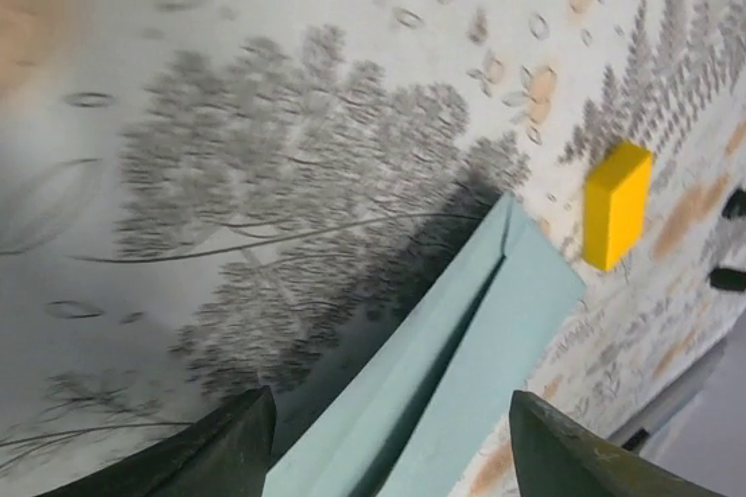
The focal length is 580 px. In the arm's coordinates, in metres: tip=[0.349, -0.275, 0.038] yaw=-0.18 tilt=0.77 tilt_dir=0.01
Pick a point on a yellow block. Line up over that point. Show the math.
Yellow block: at (617, 185)
Going straight down, the gripper lands at: (327, 353)
Offset right in the image ~ 0.123 m
Offset up in the image ~ 0.012 m
Image right, in the arm's axes = (cos(yaw), sin(yaw)) = (cos(-0.18), sin(-0.18)) = (0.984, -0.179)
Image up, in the arm's axes = (-sin(yaw), cos(yaw)) = (0.179, 0.984)
Move = offset right * image right + offset up * image up = 0.123 * (0.984, -0.179) + 0.012 * (0.179, 0.984) = (0.123, -0.010) m
Goal = tip + move = (0.349, -0.275) + (0.123, -0.010) = (0.472, -0.285) m
Length of the move = sqrt(0.123**2 + (-0.010)**2) = 0.123 m
Lined up before moving (within 0.02 m)? 0.123 >= 0.02, so no
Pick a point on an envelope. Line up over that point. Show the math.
Envelope: at (391, 443)
Going straight down, the gripper lands at: (327, 353)
Offset right in the image ~ 0.024 m
Offset up in the image ~ -0.066 m
Image right, in the arm's axes = (cos(yaw), sin(yaw)) = (cos(-0.18), sin(-0.18)) = (0.984, -0.179)
Image up, in the arm's axes = (-sin(yaw), cos(yaw)) = (0.179, 0.984)
Move = offset right * image right + offset up * image up = 0.024 * (0.984, -0.179) + (-0.066) * (0.179, 0.984) = (0.012, -0.069) m
Goal = tip + move = (0.349, -0.275) + (0.012, -0.069) = (0.361, -0.344) m
Length of the move = sqrt(0.012**2 + (-0.069)**2) = 0.070 m
Lined up before moving (within 0.02 m)? 0.070 >= 0.02, so no
